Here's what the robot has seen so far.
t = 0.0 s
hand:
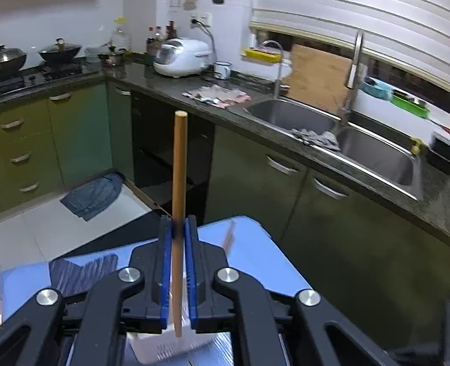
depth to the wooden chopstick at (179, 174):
0.4 feet
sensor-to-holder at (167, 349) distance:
1.0 feet
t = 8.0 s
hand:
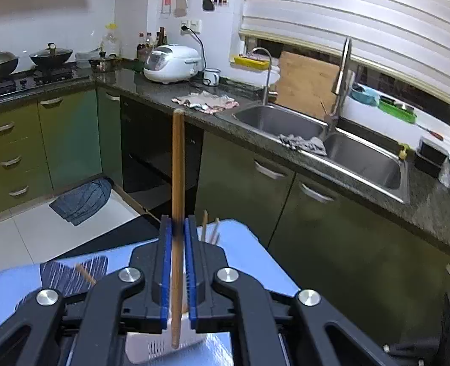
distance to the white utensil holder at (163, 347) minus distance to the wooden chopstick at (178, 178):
0.6 feet
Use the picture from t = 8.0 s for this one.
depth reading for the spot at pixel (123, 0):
5.3 feet
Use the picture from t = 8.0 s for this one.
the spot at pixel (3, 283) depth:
1.2 feet
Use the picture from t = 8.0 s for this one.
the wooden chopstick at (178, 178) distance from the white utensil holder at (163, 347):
1.0 feet
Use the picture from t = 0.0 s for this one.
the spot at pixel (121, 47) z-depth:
5.8 feet
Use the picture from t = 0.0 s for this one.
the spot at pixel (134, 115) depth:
4.4 feet
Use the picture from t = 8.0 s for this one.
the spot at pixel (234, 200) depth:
3.5 feet
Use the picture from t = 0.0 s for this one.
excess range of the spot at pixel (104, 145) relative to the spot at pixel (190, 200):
1.1 feet
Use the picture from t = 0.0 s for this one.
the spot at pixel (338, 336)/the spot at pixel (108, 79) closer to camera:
the spot at pixel (338, 336)
